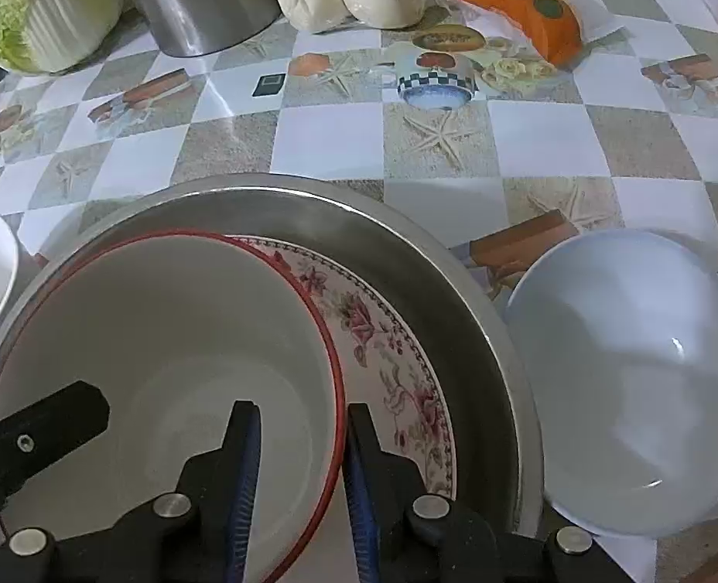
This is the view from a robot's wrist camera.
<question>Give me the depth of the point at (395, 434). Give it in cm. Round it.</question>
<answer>16 cm.</answer>
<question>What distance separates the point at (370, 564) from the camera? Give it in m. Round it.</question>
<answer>0.07 m.</answer>
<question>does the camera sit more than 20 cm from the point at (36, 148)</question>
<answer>Yes.</answer>
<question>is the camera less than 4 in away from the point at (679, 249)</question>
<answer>No.</answer>
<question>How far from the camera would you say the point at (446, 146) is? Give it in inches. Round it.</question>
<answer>10 in.</answer>
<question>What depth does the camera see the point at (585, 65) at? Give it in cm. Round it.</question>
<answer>28 cm.</answer>
